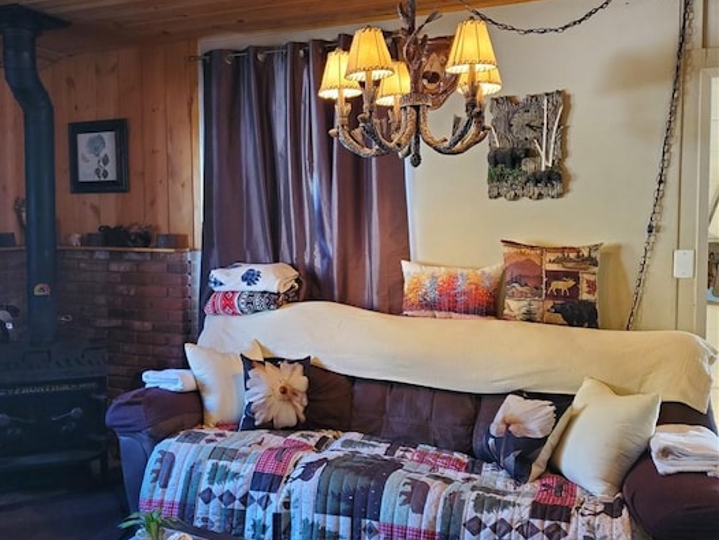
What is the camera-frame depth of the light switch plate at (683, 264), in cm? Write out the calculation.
Edges: (683, 249), (683, 279)
Real span parallel to the image plane ≈ 12.6 cm
Apparent span = 279 − 249 = 30 px
Focal length ≈ 680 px
Depth = focal length × real span ÷ apparent span = 680 × 12.6 ÷ 30 = 285.6 cm
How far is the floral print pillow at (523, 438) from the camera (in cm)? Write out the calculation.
Edges: (549, 400), (512, 478)
Real span parallel to the image plane ≈ 32.2 cm
Apparent span = √((549 − 512)² + (478 − 400)²) = 86 px
Depth = focal length × real span ÷ apparent span = 680 × 32.2 ÷ 86 = 254.6 cm
